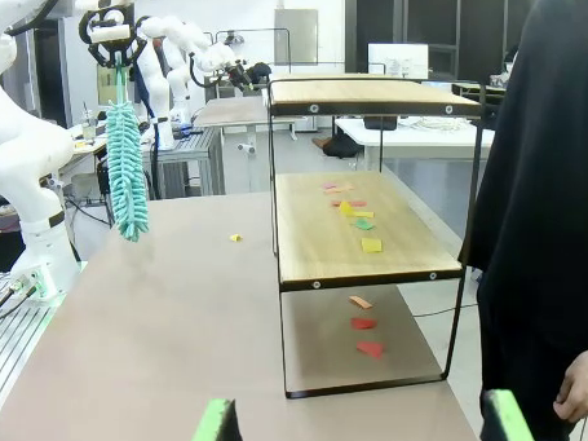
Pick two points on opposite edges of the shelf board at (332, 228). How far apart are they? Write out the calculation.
True size ≈ 19.1 cm
Edges: (278, 233), (423, 222)
Size in pixels = √((423 − 278)² + (233 − 222)²) = 145 px
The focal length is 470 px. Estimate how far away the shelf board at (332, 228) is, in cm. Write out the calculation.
Depth = focal length × true size / size in pixels = 470 × 19.1 / 145 = 61.9 cm
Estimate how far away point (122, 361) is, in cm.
62.5
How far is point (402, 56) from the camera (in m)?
5.63
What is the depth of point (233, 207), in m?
1.18
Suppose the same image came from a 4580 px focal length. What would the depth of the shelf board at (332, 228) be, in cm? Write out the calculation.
Depth = focal length × true size / size in pixels = 4580 × 19.1 / 145 = 603.3 cm
